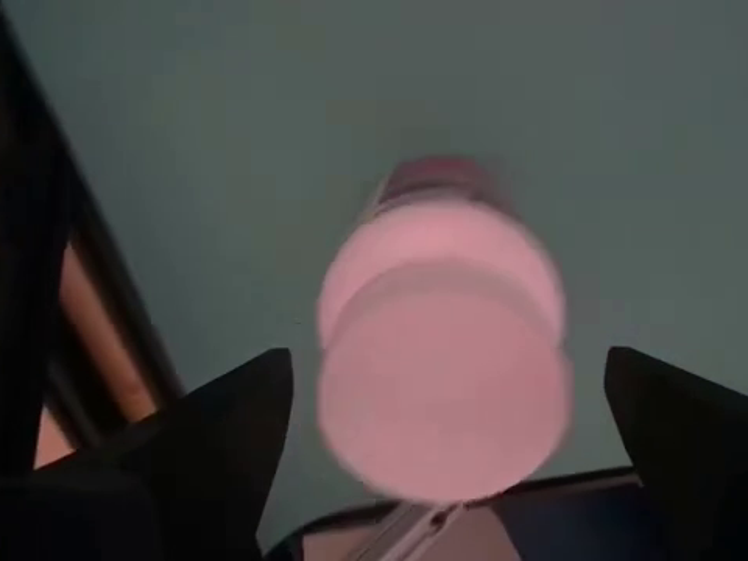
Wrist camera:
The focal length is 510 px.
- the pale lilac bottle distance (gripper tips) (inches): 0.4
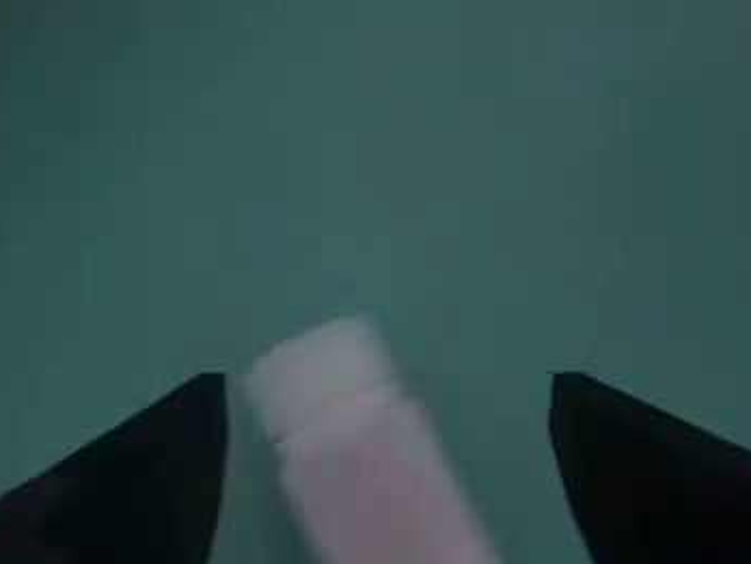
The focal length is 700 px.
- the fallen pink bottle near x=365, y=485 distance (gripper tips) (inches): 1.6
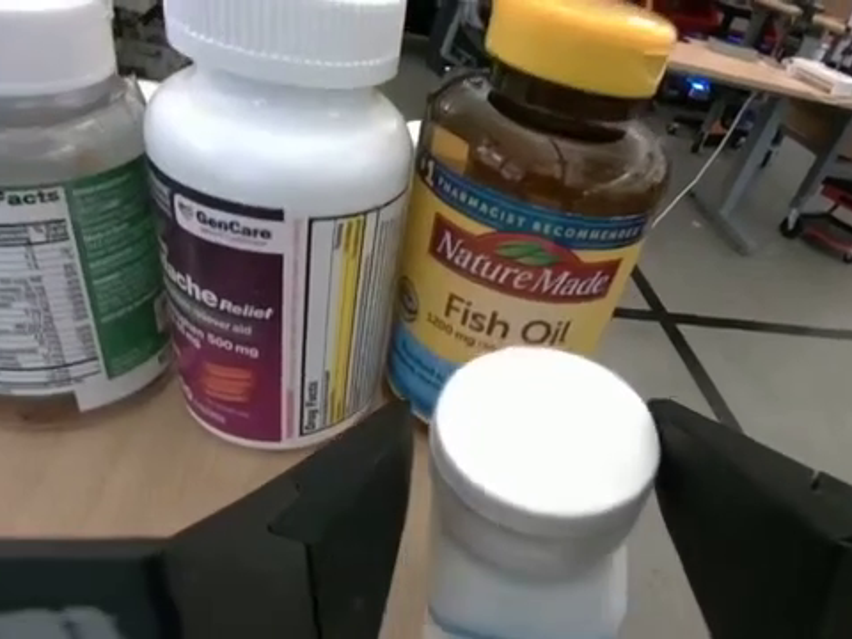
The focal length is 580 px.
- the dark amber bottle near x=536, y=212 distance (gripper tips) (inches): 2.4
